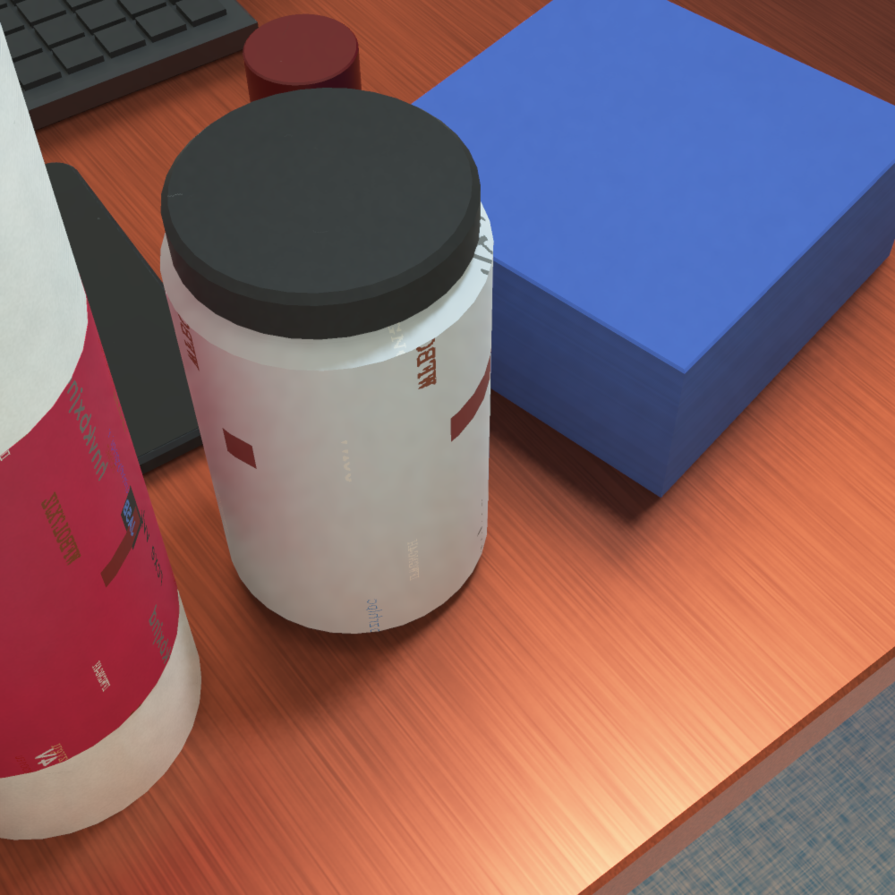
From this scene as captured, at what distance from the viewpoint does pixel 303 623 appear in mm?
410

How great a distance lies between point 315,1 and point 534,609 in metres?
0.328

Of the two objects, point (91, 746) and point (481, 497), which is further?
point (481, 497)

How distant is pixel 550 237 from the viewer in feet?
1.415

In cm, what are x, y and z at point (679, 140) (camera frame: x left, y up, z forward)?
(-7.8, 10.3, 45.9)

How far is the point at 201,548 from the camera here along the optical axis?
0.437 metres

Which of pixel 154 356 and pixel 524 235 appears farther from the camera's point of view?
pixel 154 356

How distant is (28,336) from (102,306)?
24.1 cm

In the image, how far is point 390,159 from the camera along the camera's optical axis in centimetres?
33.0

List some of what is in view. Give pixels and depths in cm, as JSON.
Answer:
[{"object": "box", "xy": [662, 218], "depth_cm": 43.6}]

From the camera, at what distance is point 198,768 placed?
15.38 inches

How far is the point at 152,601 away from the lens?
346 mm

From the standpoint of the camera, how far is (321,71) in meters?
0.484

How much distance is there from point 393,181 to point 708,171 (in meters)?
0.161

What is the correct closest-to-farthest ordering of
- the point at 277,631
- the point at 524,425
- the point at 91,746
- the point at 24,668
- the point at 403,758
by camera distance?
the point at 24,668, the point at 91,746, the point at 403,758, the point at 277,631, the point at 524,425

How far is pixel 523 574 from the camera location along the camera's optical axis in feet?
1.408

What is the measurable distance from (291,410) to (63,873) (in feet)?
0.485

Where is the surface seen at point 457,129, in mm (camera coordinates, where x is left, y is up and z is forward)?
(-3, 107, 464)
